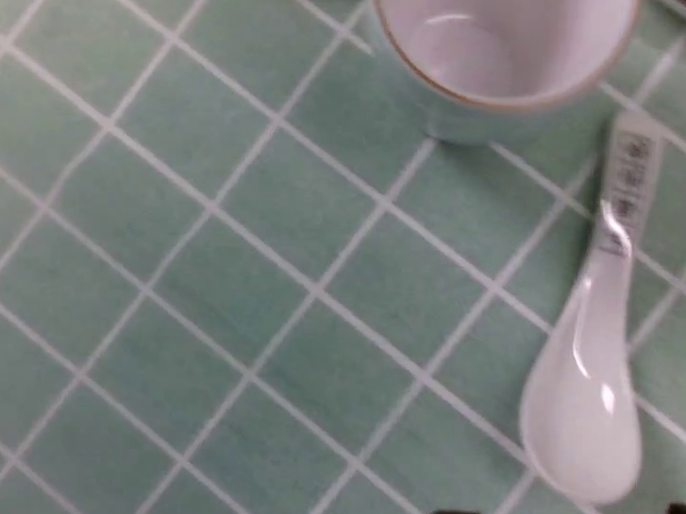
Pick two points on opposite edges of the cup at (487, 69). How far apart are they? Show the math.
Actual size: about 6.5 cm
Endpoints: (379, 69), (609, 69)
Size in the image = 609 - 379 = 230 px
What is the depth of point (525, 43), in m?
0.31
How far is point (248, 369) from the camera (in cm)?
30.9
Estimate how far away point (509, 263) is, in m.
0.30
